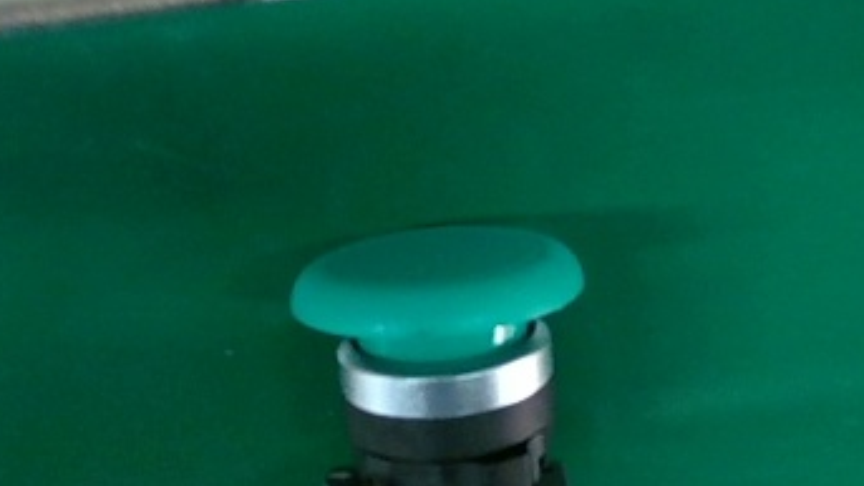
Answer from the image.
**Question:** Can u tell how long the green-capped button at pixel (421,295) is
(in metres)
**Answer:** 0.039

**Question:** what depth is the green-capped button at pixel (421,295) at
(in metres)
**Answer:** 0.131

